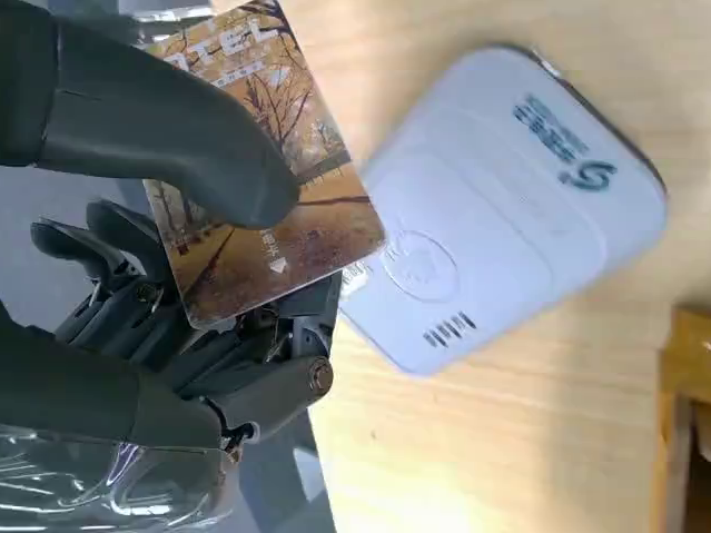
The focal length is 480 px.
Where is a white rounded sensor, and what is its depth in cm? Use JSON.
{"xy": [506, 199], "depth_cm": 17.2}
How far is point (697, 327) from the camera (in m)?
0.181
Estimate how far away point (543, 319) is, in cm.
21.6
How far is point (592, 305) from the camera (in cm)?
20.3
